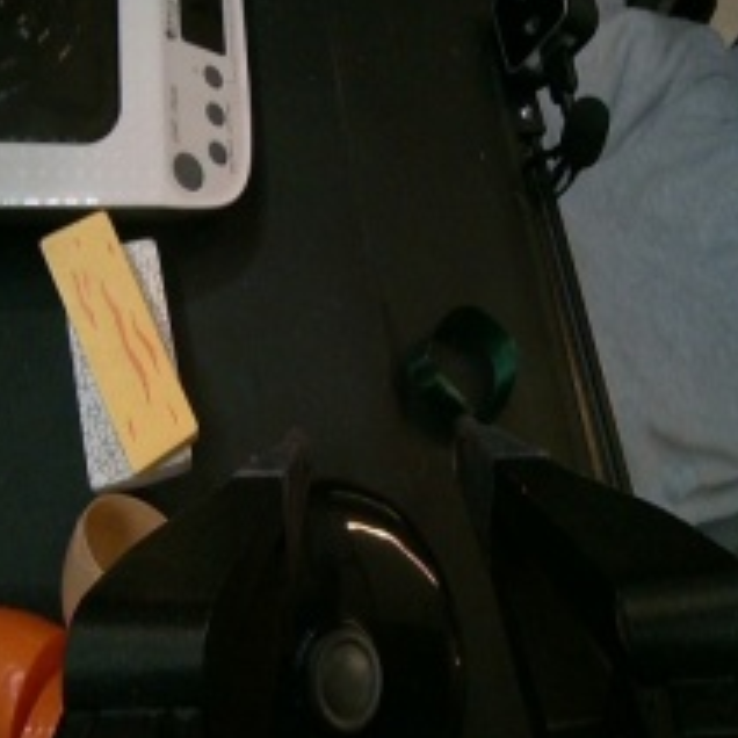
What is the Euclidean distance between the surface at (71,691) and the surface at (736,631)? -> About 8.6 cm.
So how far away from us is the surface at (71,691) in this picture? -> Roughly 6.9 cm.
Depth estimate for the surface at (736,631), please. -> The depth is 7.1 cm.
